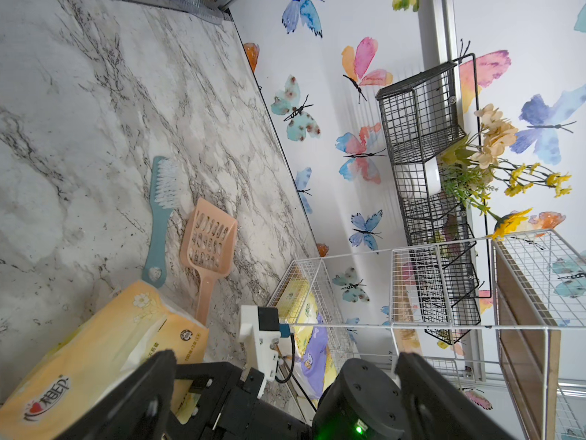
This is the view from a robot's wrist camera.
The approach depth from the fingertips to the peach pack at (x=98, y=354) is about 6.6 centimeters.
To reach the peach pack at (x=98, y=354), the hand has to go left.
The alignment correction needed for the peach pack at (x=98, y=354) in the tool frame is 14.5 centimeters left and 8.2 centimeters down.
